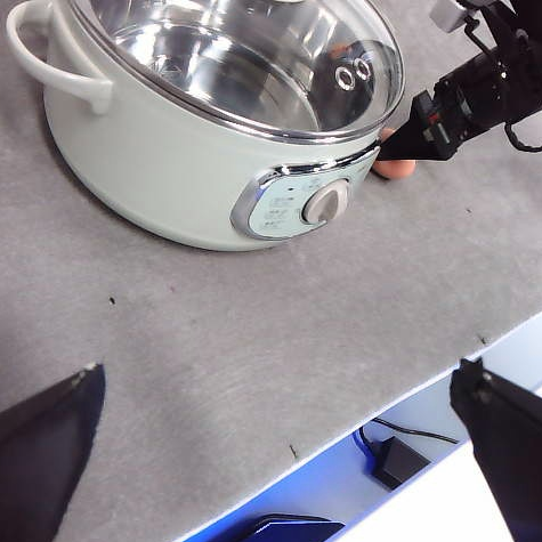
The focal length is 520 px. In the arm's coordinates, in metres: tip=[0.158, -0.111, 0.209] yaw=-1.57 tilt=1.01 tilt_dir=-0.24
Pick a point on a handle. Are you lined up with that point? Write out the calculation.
Handle: at (27, 59)
Where the gripper would land if lowered straight down: (151, 523)
Error right in the picture ≈ -0.111 m
Error up in the picture ≈ 0.195 m
Picture right, in the arm's axes = (cos(yaw), sin(yaw)) = (cos(-1.57), sin(-1.57)) = (0.001, -1.000)
Picture up, in the arm's axes = (-sin(yaw), cos(yaw)) = (1.000, 0.001)
Move = error right · picture right + error up · picture up = -0.111 · (0.001, -1.000) + 0.195 · (1.000, 0.001) = (0.195, 0.111) m
Goal = tip + move = (0.158, -0.111) + (0.195, 0.111) = (0.353, 0.000) m
Length of the move = √(0.195² + 0.111²) = 0.224 m
Lined up (within 0.02 m)? 0.224 ≥ 0.02, so no
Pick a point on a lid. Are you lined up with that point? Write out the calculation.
Lid: at (291, 69)
Where the gripper would land if lowered straight down: (151, 523)
Error right in the picture ≈ 0.060 m
Error up in the picture ≈ 0.351 m
Picture right, in the arm's axes = (cos(yaw), sin(yaw)) = (cos(-1.57), sin(-1.57)) = (0.001, -1.000)
Picture up, in the arm's axes = (-sin(yaw), cos(yaw)) = (1.000, 0.001)
Move = error right · picture right + error up · picture up = 0.060 · (0.001, -1.000) + 0.351 · (1.000, 0.001) = (0.351, -0.060) m
Goal = tip + move = (0.158, -0.111) + (0.351, -0.060) = (0.509, -0.171) m
Length of the move = √(0.351² + (-0.060)²) = 0.356 m
Lined up (within 0.02 m)? 0.356 ≥ 0.02, so no
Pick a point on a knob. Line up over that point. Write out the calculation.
Knob: at (326, 204)
Where the gripper would land if lowered straight down: (151, 523)
Error right in the picture ≈ 0.077 m
Error up in the picture ≈ 0.185 m
Picture right, in the arm's axes = (cos(yaw), sin(yaw)) = (cos(-1.57), sin(-1.57)) = (0.001, -1.000)
Picture up, in the arm's axes = (-sin(yaw), cos(yaw)) = (1.000, 0.001)
Move = error right · picture right + error up · picture up = 0.077 · (0.001, -1.000) + 0.185 · (1.000, 0.001) = (0.185, -0.077) m
Goal = tip + move = (0.158, -0.111) + (0.185, -0.077) = (0.343, -0.188) m
Length of the move = √(0.185² + (-0.077)²) = 0.200 m
Lined up to begin with (within 0.02 m)? 0.200 ≥ 0.02, so no
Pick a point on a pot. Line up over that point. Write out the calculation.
Pot: at (220, 120)
Where the gripper would land if lowered straight down: (151, 523)
Error right in the picture ≈ -0.009 m, ignoring height (the point only appears right of the landing spot because of the viewpoint)
Error up in the picture ≈ 0.178 m
Picture right, in the arm's axes = (cos(yaw), sin(yaw)) = (cos(-1.57), sin(-1.57)) = (0.001, -1.000)
Picture up, in the arm's axes = (-sin(yaw), cos(yaw)) = (1.000, 0.001)
Move = error right · picture right + error up · picture up = -0.009 · (0.001, -1.000) + 0.178 · (1.000, 0.001) = (0.178, 0.009) m
Goal = tip + move = (0.158, -0.111) + (0.178, 0.009) = (0.336, -0.102) m
Length of the move = √(0.178² + 0.009²) = 0.178 m
Lined up to begin with (within 0.02 m)? 0.178 ≥ 0.02, so no
